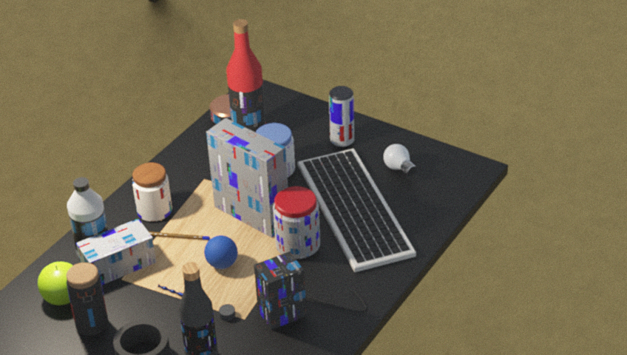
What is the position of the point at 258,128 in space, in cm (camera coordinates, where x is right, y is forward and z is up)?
(-12.1, 281.8, 10.8)

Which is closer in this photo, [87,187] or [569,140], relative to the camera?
[87,187]

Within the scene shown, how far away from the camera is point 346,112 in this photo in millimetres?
2769

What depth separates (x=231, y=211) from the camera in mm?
2654

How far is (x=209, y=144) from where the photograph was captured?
257.8cm

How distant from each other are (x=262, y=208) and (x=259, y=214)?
2.1 cm

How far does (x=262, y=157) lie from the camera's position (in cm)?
249.0

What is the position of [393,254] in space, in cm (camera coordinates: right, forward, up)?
(15.9, 253.8, -15.2)

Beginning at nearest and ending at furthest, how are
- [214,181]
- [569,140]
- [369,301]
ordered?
[369,301] → [214,181] → [569,140]

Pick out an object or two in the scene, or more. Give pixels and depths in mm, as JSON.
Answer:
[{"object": "ball", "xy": [220, 252], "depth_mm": 2497}, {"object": "cap", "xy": [227, 312], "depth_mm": 2427}]

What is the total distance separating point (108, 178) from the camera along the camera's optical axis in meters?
3.94

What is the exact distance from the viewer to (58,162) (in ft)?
13.15

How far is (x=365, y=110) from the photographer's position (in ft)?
13.67

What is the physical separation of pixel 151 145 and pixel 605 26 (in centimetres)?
166.1

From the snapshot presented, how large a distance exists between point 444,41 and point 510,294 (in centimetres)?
125.9

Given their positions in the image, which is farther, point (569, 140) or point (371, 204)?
point (569, 140)

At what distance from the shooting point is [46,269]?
2451 mm

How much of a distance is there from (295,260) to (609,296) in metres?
1.39
